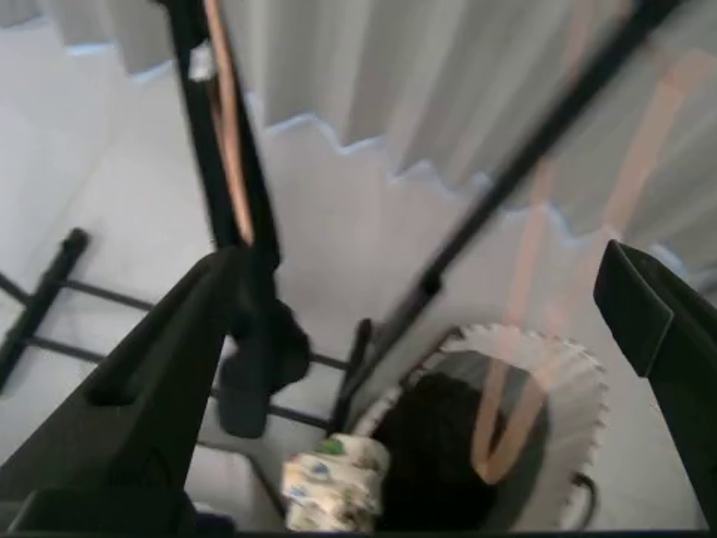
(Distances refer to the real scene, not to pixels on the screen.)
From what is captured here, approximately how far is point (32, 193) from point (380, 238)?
86.8cm

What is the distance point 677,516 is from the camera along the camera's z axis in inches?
46.35

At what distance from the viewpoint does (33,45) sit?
1.370m

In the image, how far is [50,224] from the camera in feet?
3.931

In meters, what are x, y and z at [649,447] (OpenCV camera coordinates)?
(0.763, 0.469, 1.230)

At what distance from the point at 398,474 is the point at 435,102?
0.879 m

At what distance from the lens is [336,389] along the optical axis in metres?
1.160

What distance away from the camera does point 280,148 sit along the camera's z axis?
138.1 centimetres

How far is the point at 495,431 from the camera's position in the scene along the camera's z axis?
1.083m

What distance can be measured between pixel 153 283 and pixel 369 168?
65.3 centimetres

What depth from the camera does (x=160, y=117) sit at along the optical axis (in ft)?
4.459

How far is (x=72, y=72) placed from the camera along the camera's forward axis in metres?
1.361

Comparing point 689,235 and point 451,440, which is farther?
point 689,235

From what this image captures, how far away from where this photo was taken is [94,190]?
49.25 inches

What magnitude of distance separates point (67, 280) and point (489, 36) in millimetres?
1089

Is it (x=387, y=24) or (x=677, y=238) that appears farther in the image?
(x=677, y=238)

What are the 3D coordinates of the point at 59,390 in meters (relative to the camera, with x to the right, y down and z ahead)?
(-0.638, 0.260, 1.065)

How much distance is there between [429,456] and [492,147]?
80.4cm

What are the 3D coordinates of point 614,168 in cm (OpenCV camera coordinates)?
(65.6, -25.9, 120.9)

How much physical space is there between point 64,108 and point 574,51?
126.8 centimetres
